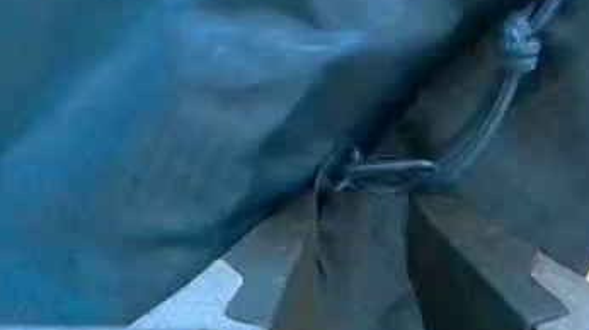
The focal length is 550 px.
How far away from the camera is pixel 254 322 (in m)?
0.059

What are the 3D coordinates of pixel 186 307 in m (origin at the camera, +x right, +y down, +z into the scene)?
(-0.012, 0.016, 0.064)

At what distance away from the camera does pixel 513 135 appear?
0.337 feet

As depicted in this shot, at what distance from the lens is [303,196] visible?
0.330 feet

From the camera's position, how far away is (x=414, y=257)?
0.330ft

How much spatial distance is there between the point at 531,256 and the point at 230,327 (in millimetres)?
43

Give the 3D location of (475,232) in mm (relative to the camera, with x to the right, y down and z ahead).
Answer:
(28, 10, 84)

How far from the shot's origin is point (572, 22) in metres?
0.093

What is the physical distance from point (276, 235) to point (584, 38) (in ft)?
0.208

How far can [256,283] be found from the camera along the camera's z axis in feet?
0.226

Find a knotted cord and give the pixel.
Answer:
(518, 43)

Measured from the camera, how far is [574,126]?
0.332 feet

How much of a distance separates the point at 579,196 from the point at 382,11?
5.4cm

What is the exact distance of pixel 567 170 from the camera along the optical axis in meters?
0.105
